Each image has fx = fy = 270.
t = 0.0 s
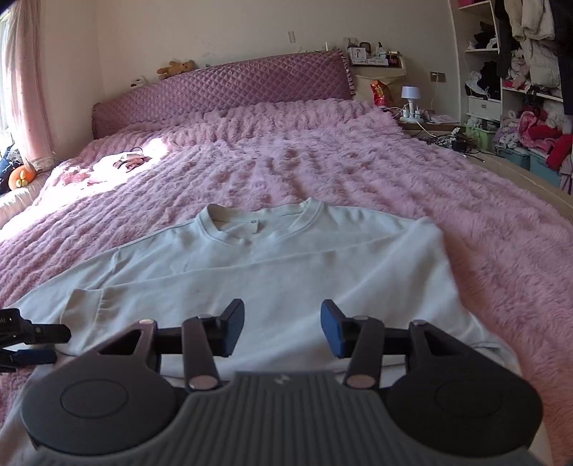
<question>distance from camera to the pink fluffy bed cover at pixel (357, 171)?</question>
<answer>About 0.598 m.</answer>
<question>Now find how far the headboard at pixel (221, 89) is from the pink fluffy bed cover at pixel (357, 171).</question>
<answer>It's about 1.508 m.</answer>
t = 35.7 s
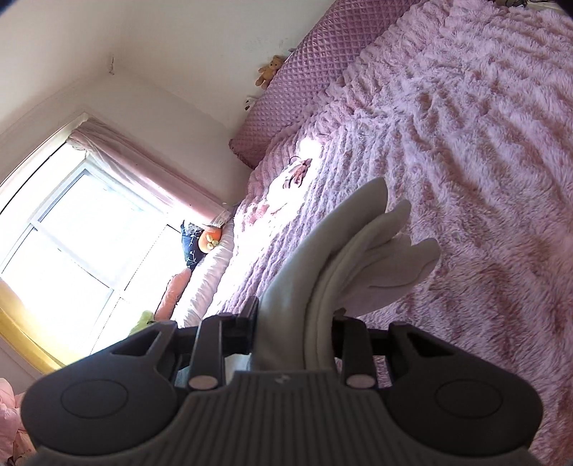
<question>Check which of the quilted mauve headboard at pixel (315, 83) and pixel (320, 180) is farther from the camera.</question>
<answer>That's the quilted mauve headboard at pixel (315, 83).</answer>
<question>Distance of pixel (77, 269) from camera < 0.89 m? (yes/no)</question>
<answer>No</answer>
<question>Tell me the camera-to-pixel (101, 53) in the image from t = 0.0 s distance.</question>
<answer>Around 1.554 m.</answer>
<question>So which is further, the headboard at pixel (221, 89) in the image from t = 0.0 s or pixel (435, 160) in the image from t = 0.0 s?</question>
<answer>I'd go with the headboard at pixel (221, 89) in the image from t = 0.0 s.</answer>
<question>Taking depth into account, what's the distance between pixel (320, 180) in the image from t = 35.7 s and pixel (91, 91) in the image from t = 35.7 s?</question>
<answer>Roughly 2.350 m in a straight line.</answer>
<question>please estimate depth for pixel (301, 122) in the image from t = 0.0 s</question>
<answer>Its depth is about 1.348 m.</answer>
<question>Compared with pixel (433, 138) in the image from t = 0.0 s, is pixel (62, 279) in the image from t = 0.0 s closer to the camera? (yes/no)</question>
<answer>Yes</answer>
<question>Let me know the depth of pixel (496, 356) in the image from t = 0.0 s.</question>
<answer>Maybe 0.149 m.</answer>
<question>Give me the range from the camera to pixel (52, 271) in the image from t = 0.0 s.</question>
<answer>I'd estimate 0.360 m.</answer>
